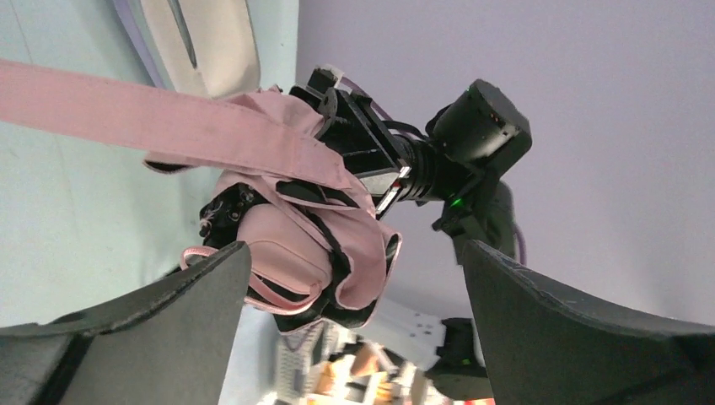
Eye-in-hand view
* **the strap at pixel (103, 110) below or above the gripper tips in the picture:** above
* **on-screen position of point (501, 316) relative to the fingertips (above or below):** below
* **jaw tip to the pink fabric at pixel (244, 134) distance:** 8.1 cm
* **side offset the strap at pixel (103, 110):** 10.3 cm to the left
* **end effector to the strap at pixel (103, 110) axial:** 4.2 cm
